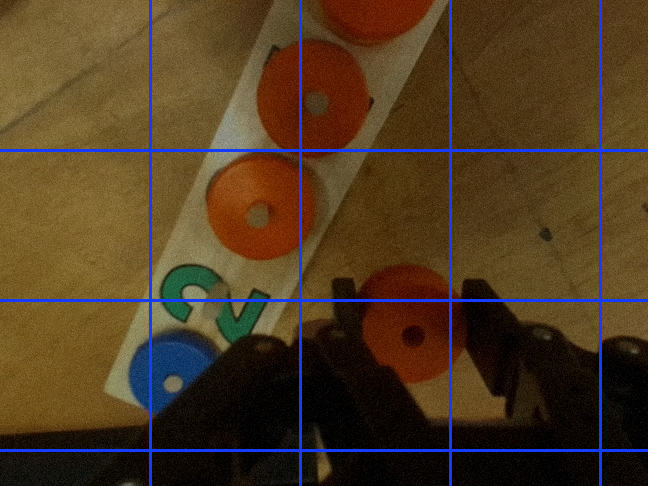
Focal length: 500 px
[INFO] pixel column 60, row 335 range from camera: 8.5 inches
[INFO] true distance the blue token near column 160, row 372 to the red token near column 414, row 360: 4.0 inches
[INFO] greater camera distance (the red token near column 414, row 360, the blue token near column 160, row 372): The blue token
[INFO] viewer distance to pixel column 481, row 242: 8.2 inches
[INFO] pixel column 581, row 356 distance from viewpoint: 5.0 inches
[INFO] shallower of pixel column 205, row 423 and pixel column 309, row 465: Pixel column 205, row 423
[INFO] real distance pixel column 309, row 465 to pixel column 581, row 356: 5.5 inches
